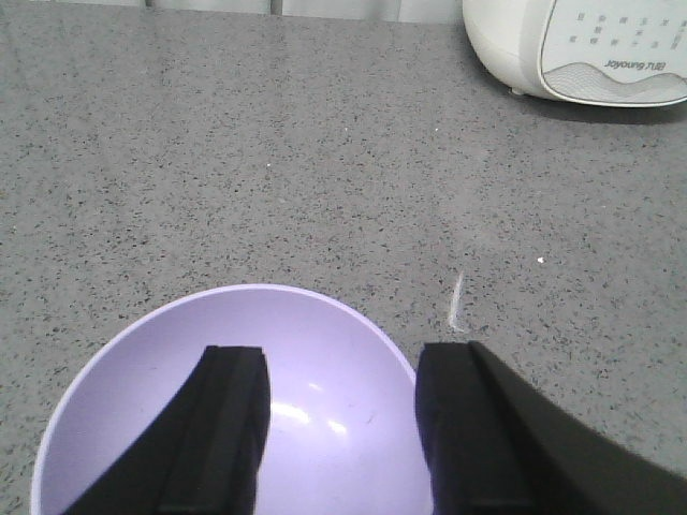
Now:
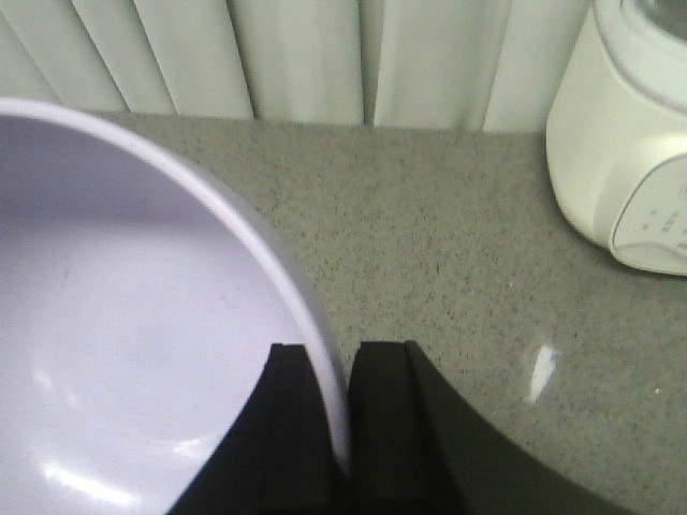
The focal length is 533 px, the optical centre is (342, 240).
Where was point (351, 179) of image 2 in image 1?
[257, 52]
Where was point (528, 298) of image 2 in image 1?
[456, 140]
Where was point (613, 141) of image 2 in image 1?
out of view
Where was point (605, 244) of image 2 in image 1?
[534, 74]
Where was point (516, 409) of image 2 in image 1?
[452, 227]
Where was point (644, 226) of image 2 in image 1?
[571, 39]
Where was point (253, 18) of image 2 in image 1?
out of view
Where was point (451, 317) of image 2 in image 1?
[373, 156]
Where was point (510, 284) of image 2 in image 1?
[436, 130]
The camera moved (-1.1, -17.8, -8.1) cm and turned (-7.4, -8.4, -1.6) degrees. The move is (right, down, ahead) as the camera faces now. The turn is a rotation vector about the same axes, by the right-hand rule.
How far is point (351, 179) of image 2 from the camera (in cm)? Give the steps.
Same point in image 1: (257, 52)
Lens distortion: small
Without the rotation = (257, 52) rotated by (7.4, 8.4, 1.6) degrees = (340, -28)
Parallax in y = -28 - 179 = -207 px
Pixels from centre = -28 - 240 = -268 px
Depth = (focal length * move down - pixels from centre * move ahead) / parallax = (533 * (-17.8) - (-268) * (-8.1)) / (-207) = (-9487.4 - 2170.8) / (-207) = -11658.2 / (-207) = 56.3 cm
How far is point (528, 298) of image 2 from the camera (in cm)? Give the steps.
Same point in image 1: (456, 140)
Lens distortion: small
Without the rotation = (456, 140) rotated by (7.4, 8.4, 1.6) degrees = (551, 65)
Parallax in y = 65 - 298 = -233 px
Pixels from centre = 65 - 240 = -175 px
Depth = (focal length * move down - pixels from centre * move ahead) / parallax = (533 * (-17.8) - (-175) * (-8.1)) / (-233) = (-9487.4 - 1417.5) / (-233) = -10904.9 / (-233) = 46.8 cm
